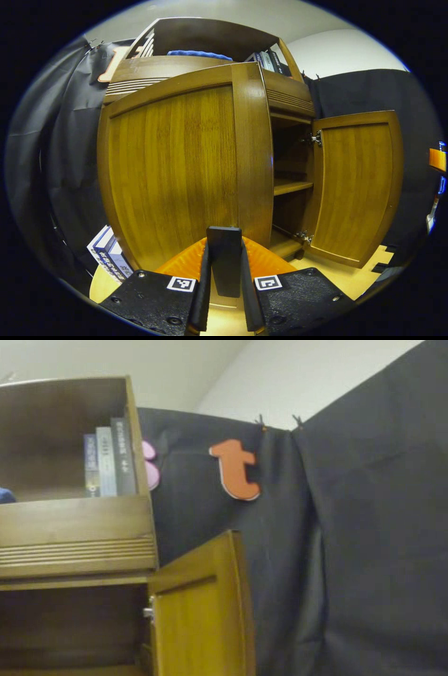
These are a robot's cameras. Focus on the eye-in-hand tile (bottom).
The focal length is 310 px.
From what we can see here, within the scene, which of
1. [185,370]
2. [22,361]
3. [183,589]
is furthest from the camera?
[185,370]

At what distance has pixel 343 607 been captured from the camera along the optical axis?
3.360ft

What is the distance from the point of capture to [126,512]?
0.499 meters

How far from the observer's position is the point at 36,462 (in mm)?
855

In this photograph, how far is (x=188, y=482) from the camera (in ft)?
3.480

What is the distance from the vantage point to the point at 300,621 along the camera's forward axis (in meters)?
1.026

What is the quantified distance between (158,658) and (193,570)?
23.5 centimetres

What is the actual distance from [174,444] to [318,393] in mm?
904

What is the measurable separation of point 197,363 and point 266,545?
78.45 inches

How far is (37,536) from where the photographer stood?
41.2cm

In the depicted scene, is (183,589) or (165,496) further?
(165,496)

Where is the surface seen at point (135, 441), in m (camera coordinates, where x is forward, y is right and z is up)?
(0.626, -0.177, 0.167)

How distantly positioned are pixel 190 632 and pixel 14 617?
636 millimetres

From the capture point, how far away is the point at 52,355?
1.722 m

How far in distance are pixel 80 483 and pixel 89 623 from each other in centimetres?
50.4

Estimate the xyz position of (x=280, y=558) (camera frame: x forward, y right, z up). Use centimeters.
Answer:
(108.3, 20.7, -19.3)

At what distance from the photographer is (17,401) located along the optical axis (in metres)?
0.652

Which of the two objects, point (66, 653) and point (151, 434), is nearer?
point (66, 653)

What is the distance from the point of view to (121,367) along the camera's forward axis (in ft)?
6.942

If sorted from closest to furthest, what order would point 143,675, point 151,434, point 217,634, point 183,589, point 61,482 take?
point 217,634
point 183,589
point 143,675
point 61,482
point 151,434

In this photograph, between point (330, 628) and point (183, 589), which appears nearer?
point (183, 589)

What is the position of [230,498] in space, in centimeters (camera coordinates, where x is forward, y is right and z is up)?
(111.3, 2.6, 3.9)

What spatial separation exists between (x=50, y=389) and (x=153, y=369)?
6.010ft
